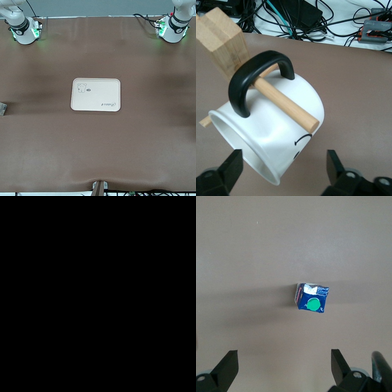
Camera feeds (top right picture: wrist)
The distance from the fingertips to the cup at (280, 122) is 5.2 cm.
